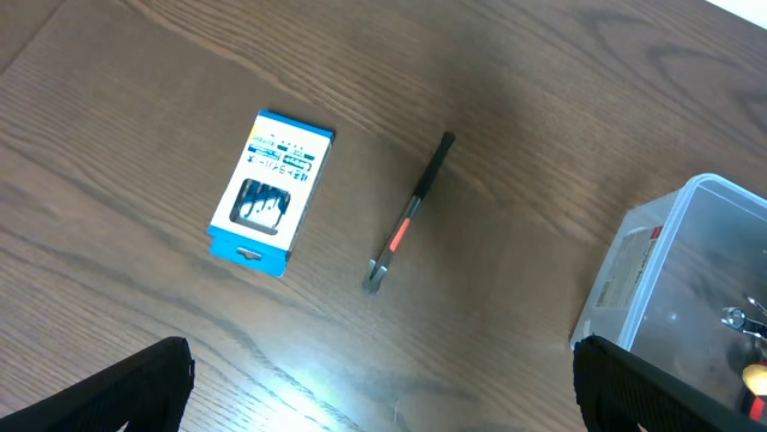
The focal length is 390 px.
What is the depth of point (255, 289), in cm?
37.6
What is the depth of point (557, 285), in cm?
39.2
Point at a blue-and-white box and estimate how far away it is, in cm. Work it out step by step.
Location: (261, 208)
Opposite edges: (241, 264), (295, 120)
Size in pixels = √((295 - 241)² + (264 - 120)²) = 154 px
Actual size ≈ 15.1 cm
Distance = focal length · actual size / size in pixels = 390 · 15.1 / 154 = 38.2 cm
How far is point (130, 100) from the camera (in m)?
0.407
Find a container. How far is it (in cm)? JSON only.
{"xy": [683, 270], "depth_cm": 40.1}
